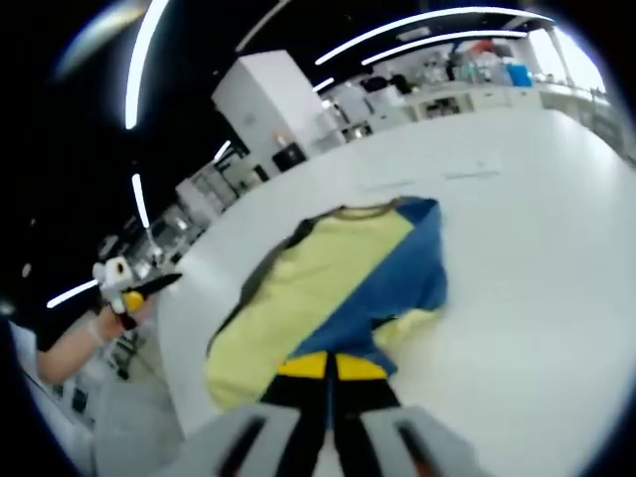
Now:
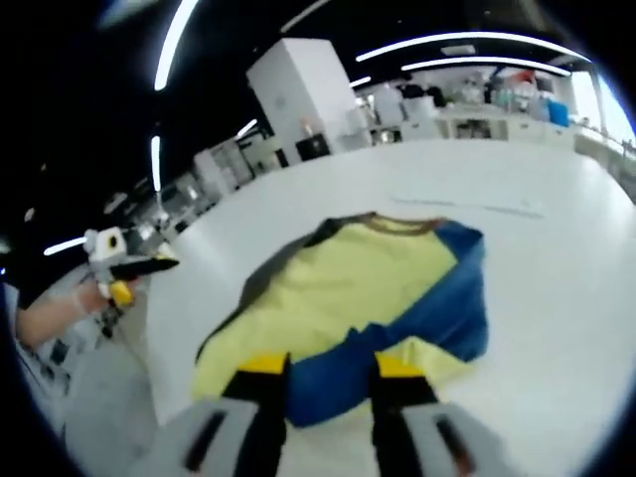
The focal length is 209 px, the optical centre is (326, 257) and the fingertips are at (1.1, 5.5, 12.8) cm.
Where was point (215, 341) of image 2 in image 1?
[220, 337]
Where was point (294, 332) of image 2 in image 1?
[285, 316]
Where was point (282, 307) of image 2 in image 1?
[273, 299]
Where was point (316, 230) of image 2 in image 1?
[294, 232]
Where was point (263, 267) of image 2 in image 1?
[254, 273]
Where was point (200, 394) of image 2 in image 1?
[212, 381]
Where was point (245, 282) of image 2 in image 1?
[241, 289]
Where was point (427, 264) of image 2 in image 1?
[389, 237]
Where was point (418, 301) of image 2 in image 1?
[377, 268]
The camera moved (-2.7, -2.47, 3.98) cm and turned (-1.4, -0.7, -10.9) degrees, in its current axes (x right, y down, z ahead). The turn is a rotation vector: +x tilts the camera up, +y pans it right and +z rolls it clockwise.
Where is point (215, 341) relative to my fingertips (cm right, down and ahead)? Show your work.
Match in image 1: (220, 337)
Lens distortion: too large to triangulate
Depth by eye ~ 20.4 cm
Right of the camera ~ -13.0 cm
Down from the camera ~ 9.8 cm
Offset = (right, down, depth) - fingertips = (-13.0, 9.8, 20.4) - (1.1, 5.5, 12.8) = (-14.1, 4.3, 7.6) cm
Is that point where the fingertips would close? no
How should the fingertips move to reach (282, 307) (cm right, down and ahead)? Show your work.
Match in image 1: (273, 299)
Lens distortion: small
Without the rotation = (273, 299) rotated by (1.4, 0.7, 10.9) degrees = (269, 283)
Parallax in y = 283 - 307 = -24 px
Pixels from centre = 283 - 257 = 26 px
Depth = (focal length * move down - pixels from centre * move ahead) / parallax = (209 * (-2.47) - 26 * 3.98) / (-24) = (-516.23 - 103.48) / (-24) = -619.71 / (-24) = 25.8 cm
Right of the camera ~ -5.7 cm
Down from the camera ~ 6.5 cm
Offset = (right, down, depth) - fingertips = (-5.7, 6.5, 25.8) - (1.1, 5.5, 12.8) = (-6.8, 1.0, 13.0) cm
Is that point where the fingertips would close? no
